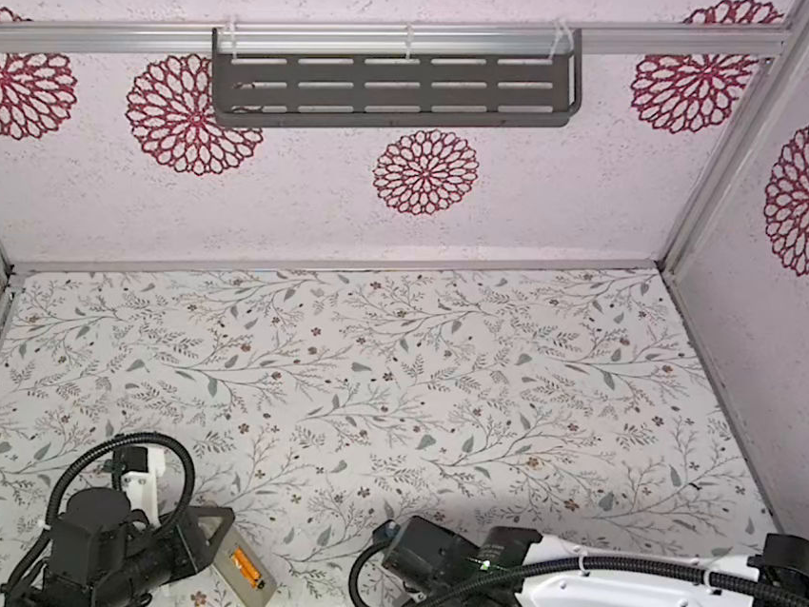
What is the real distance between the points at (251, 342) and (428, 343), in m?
0.282
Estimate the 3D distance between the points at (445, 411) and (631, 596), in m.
0.536
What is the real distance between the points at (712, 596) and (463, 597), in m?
0.211
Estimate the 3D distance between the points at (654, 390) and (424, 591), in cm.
59.2
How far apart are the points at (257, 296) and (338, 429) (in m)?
0.295
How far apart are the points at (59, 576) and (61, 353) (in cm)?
56.3
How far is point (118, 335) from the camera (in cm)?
114.4
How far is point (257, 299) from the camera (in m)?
1.193
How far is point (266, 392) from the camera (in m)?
1.070
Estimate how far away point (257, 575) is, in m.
0.795
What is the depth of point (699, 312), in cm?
122.4
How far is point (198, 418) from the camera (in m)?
1.045
